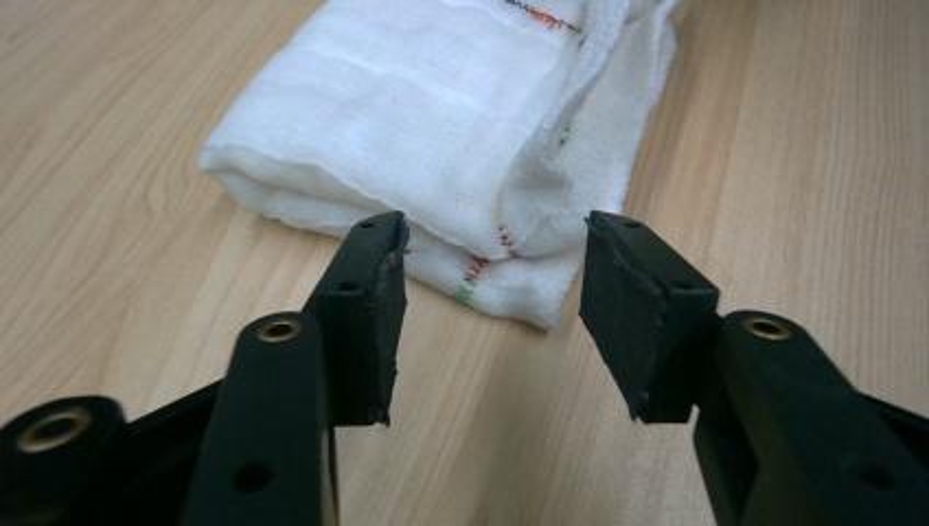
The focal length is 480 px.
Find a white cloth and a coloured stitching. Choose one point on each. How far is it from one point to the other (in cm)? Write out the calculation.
White cloth: pixel (445, 110), depth ≈ 15.5 cm
Coloured stitching: pixel (555, 25), depth ≈ 18.1 cm
Gap across the image ≈ 5.8 cm
Depth gap = 18.1 − 15.5 = 2.6 cm
Total distance = √(gap across the image² + depth gap²) = √(5.8² + 2.6²) = 6.4 cm
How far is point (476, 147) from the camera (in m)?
0.150
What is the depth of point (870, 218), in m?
0.156
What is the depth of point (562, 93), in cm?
15.8
